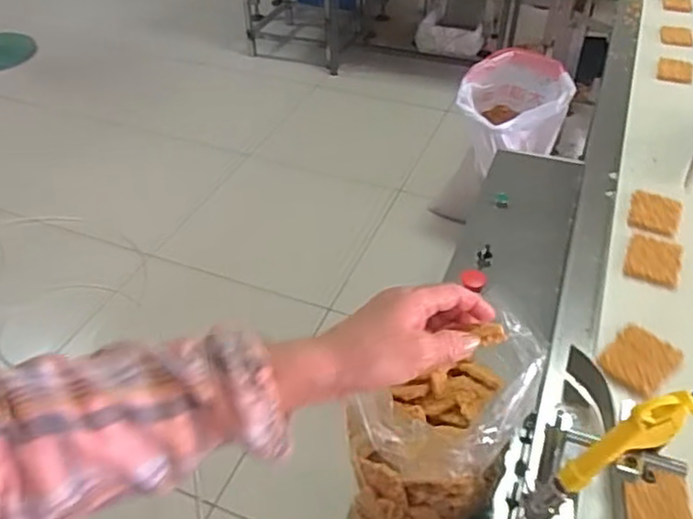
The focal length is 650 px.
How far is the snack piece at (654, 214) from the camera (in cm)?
97.0
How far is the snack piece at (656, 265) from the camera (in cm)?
89.3
